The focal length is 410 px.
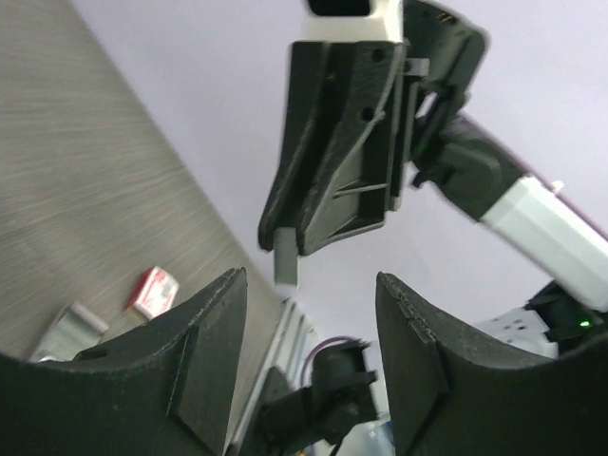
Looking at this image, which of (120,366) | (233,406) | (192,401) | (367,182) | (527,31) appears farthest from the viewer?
(527,31)

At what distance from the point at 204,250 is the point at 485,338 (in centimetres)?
55.2

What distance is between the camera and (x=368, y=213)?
239 mm

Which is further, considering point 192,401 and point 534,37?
point 534,37

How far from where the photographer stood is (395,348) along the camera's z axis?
0.108m

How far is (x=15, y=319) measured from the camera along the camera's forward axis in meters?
0.304

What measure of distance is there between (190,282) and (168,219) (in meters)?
0.096

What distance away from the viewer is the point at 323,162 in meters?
0.202

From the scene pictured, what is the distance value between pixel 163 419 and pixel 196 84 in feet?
2.298

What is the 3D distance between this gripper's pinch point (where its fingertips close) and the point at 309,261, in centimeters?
62.3

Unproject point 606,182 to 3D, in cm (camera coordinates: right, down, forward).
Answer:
(48.8, -7.3, 64.1)

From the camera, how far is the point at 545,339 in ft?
1.346

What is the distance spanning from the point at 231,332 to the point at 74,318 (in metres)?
0.271

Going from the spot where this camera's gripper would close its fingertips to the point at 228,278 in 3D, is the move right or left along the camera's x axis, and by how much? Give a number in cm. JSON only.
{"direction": "left", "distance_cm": 2.6}

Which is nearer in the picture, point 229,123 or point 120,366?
point 120,366

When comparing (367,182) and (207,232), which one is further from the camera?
(207,232)

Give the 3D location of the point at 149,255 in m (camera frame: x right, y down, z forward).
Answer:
(-0.180, 0.032, 0.485)

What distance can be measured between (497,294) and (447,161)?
518 millimetres

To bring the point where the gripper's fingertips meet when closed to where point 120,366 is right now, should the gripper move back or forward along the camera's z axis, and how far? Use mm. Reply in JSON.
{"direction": "back", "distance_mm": 88}

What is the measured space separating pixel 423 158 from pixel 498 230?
0.095 metres

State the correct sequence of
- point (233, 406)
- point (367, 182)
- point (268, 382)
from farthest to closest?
1. point (268, 382)
2. point (233, 406)
3. point (367, 182)

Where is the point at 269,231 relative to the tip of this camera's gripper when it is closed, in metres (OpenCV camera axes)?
(-0.018, -0.017, 0.042)

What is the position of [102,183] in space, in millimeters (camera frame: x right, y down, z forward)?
(-233, -51, 479)

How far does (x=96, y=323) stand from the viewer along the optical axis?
13.56 inches

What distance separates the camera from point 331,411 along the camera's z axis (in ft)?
1.424

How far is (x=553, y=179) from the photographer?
0.651 metres

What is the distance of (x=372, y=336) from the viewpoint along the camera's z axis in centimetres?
79.6
